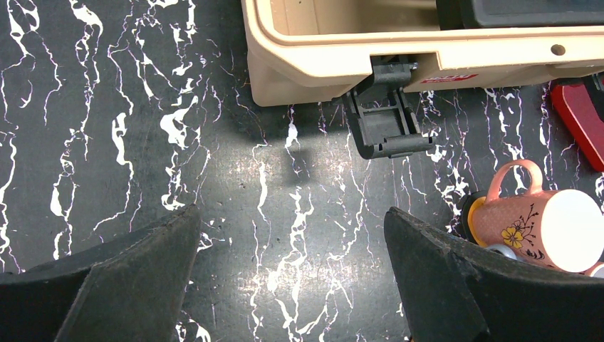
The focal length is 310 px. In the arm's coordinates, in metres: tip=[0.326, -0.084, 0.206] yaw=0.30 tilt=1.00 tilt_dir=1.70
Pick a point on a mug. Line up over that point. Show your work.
Mug: at (544, 222)
Going straight down, the gripper lands at: (249, 207)
Error right in the image: about 0.271 m
Error up in the image: about -0.016 m
Image right, in the arm's axes = (cos(yaw), sin(yaw)) = (cos(0.30), sin(0.30)) = (0.955, 0.296)
Image up, in the arm's axes = (-sin(yaw), cos(yaw)) = (-0.296, 0.955)
Move = error right * image right + error up * image up = 0.271 * (0.955, 0.296) + (-0.016) * (-0.296, 0.955) = (0.264, 0.065) m
New position = tip + move = (0.326, -0.084) + (0.264, 0.065) = (0.590, -0.019) m
Distance to move = sqrt(0.264^2 + 0.065^2) = 0.272 m
Lined up to begin with (within 0.02 m)? 0.272 >= 0.02, so no
